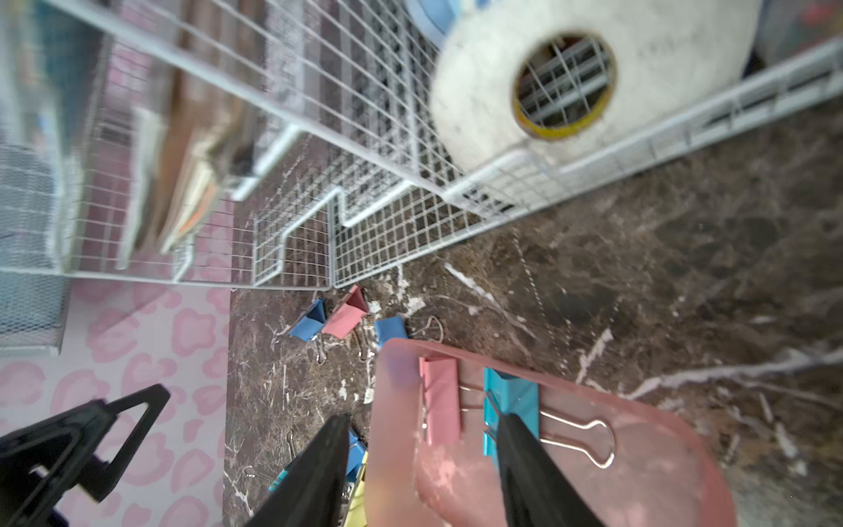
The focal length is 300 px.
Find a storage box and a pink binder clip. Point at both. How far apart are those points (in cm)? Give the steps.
Storage box: at (638, 456), depth ≈ 14.3 cm
Pink binder clip: at (441, 402), depth ≈ 20.3 cm
Difference across the image ≈ 9.1 cm
Depth difference = 20.3 − 14.3 = 6.0 cm
Straight-line distance = √(difference across the image² + depth difference²) = √(9.1² + 6.0²) = 10.9 cm
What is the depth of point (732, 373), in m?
0.125
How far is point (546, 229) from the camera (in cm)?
18.5
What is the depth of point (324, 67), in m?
0.107
